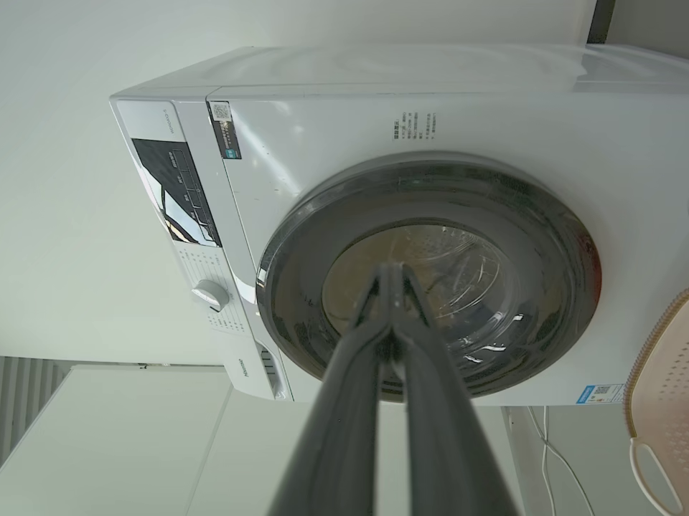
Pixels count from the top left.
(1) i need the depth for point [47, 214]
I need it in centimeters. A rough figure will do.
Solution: 122 centimeters.
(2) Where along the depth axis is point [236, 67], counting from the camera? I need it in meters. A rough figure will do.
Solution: 0.54 meters.
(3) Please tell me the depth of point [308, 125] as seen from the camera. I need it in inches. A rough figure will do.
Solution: 16 inches.
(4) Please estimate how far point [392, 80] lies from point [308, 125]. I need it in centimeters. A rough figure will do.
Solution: 12 centimeters.
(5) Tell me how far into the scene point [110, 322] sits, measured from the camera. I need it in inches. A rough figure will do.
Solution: 59 inches.
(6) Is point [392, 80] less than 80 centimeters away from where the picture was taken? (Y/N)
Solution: Y.
